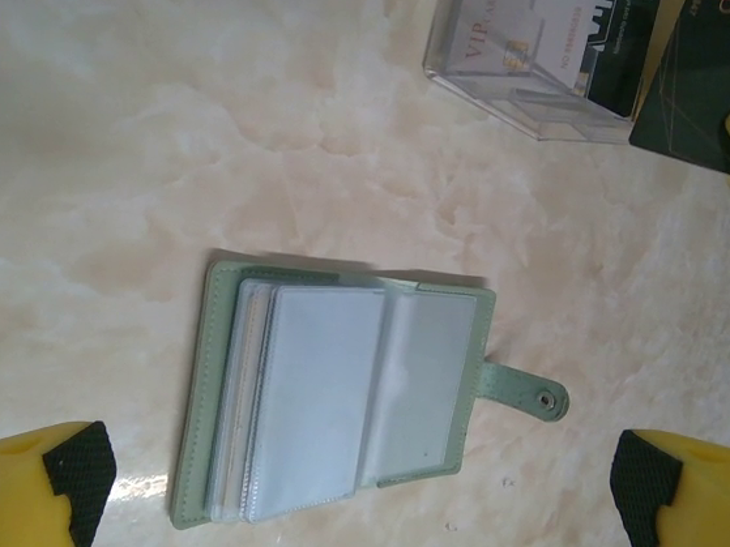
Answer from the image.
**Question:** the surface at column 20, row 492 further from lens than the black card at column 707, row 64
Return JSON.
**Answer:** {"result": false}

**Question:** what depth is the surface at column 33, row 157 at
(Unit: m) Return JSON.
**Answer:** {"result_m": 0.150}

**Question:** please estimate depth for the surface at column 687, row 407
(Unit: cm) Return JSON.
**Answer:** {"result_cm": 49.8}

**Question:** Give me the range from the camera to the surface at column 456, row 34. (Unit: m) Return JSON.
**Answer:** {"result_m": 0.230}

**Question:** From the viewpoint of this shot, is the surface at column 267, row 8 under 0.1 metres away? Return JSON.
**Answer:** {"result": false}

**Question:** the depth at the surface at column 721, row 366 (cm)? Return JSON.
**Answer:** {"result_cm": 53.4}

